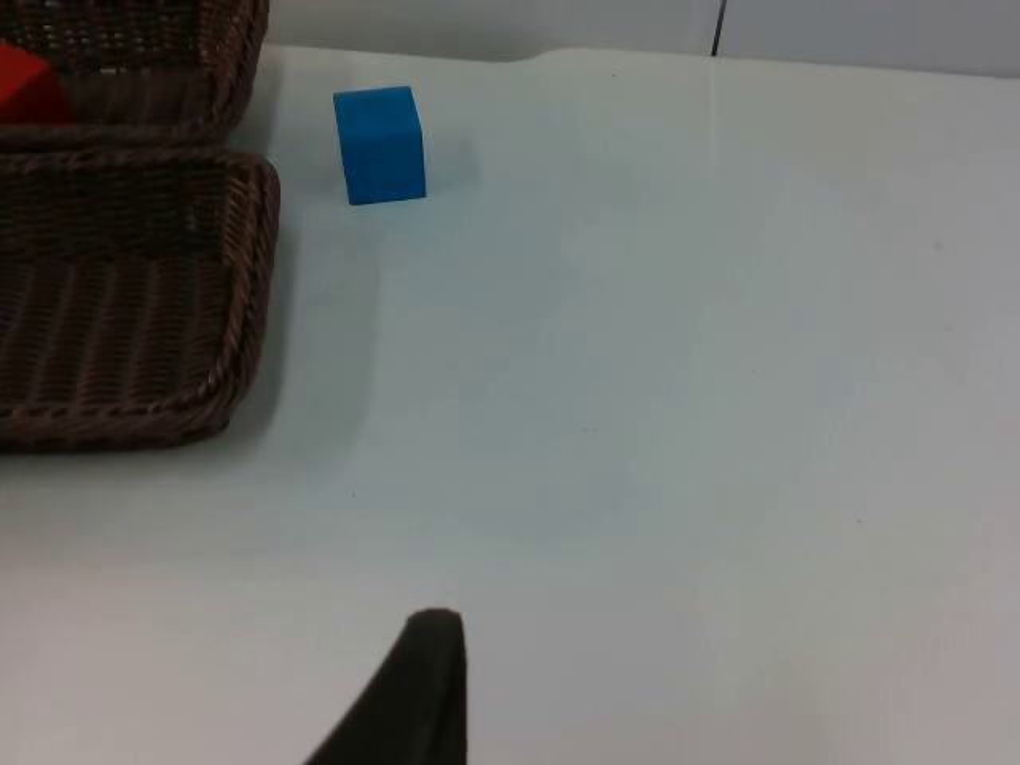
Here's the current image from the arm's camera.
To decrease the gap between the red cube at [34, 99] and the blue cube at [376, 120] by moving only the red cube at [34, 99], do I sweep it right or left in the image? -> right
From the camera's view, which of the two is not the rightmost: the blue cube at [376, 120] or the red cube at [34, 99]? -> the red cube
